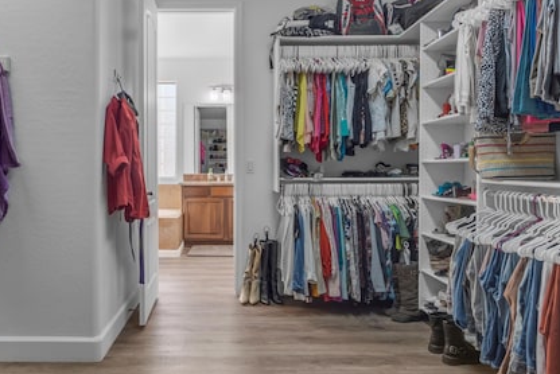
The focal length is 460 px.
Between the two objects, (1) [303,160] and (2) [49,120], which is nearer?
(2) [49,120]

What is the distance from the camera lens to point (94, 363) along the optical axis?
94.5 inches

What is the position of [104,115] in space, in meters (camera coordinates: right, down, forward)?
(-1.01, -0.41, 2.55)

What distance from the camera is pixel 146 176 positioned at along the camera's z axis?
3351 mm

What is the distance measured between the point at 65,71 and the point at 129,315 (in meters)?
1.74

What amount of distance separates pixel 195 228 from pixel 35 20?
13.1 ft

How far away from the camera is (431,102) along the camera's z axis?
3.28 meters

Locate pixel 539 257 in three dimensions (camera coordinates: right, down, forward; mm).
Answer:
(980, 267, 1928)

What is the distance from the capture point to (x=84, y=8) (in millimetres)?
2336

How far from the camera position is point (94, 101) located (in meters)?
2.38

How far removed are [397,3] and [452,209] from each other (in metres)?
1.66

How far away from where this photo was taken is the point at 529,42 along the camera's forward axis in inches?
80.3

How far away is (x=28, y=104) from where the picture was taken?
2.32 meters

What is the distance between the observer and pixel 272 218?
392cm

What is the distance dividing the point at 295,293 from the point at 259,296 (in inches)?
12.4

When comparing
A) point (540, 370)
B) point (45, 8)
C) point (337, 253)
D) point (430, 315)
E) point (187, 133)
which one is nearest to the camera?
point (540, 370)

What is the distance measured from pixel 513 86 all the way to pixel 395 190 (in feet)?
5.58

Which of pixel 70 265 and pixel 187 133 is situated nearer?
pixel 70 265

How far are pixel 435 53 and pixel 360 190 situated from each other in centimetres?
112

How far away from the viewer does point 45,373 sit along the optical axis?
2.25 metres

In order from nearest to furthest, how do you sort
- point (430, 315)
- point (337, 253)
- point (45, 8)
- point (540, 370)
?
1. point (540, 370)
2. point (45, 8)
3. point (430, 315)
4. point (337, 253)

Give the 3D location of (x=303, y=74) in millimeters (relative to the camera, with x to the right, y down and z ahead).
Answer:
(167, -848, 3509)
